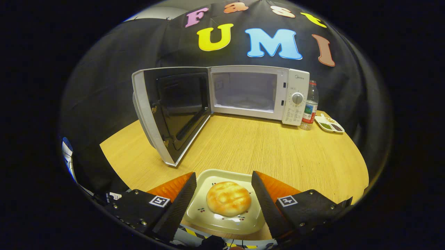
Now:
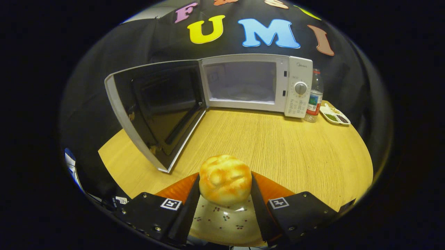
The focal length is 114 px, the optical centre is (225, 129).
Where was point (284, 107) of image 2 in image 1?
[282, 115]
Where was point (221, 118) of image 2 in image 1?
[224, 123]
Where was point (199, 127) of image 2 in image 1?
[203, 130]
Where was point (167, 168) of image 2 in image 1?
[174, 162]
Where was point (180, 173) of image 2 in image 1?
[186, 168]
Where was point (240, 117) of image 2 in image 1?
[241, 123]
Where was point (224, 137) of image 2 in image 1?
[226, 139]
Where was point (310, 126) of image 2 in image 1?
[305, 133]
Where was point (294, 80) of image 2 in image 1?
[292, 90]
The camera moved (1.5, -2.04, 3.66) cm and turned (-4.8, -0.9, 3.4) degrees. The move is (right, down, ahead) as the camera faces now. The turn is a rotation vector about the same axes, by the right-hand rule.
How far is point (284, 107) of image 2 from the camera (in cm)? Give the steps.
Same point in image 1: (282, 115)
Lens distortion: too large to triangulate
Depth by eye ≈ 34.4 cm
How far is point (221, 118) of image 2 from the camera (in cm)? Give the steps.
Same point in image 1: (224, 123)
Lens distortion: small
With the camera's turn undone = (224, 123) rotated by (4.8, 0.9, -3.4) degrees = (225, 113)
Disparity in y = 113 - 118 = -5 px, too small to triangulate
Depth by eye ≈ 40.3 cm
